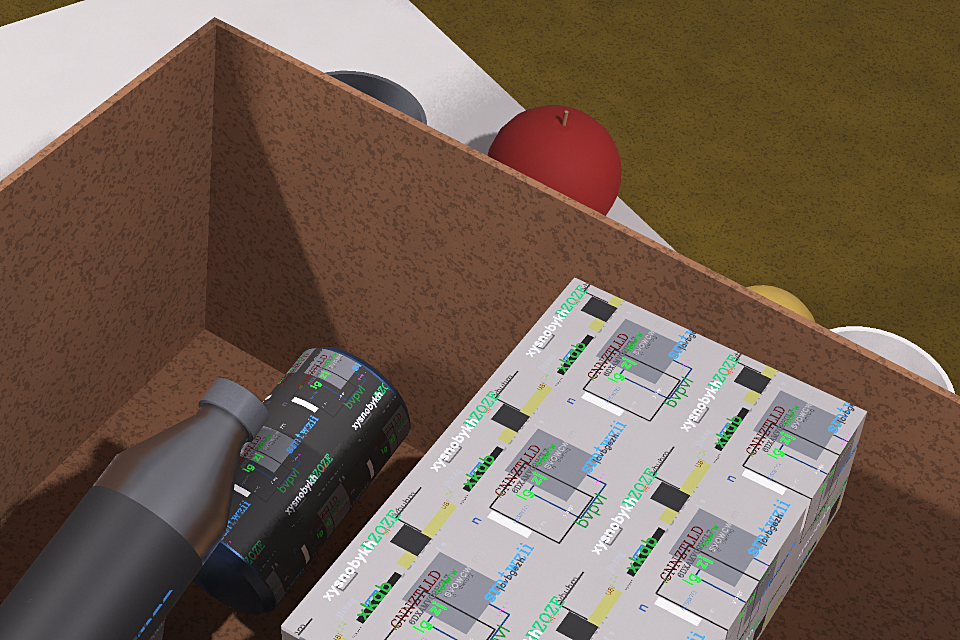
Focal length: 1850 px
| which nearer the spot at pixel (x=410, y=344) or the bottle at (x=139, y=530) | bottle at (x=139, y=530) |
| distance from camera to the can at (x=303, y=475) (centimeters) | 86.4 |
| the spot at pixel (x=410, y=344)–the spot at pixel (x=330, y=155) distance (centimeters) | 11.4 |
| the spot at pixel (x=808, y=169) depth value (centimeters) | 258.2 |
| estimated depth of the spot at pixel (x=310, y=448) (centimeters) | 86.9 |
| sensor-to-spot at pixel (x=330, y=155) distance (centimeters) | 90.8 |
| the spot at pixel (x=219, y=533) depth estimate (centimeters) | 81.1 |
| the spot at pixel (x=41, y=186) depth estimate (centimeters) | 82.6 |
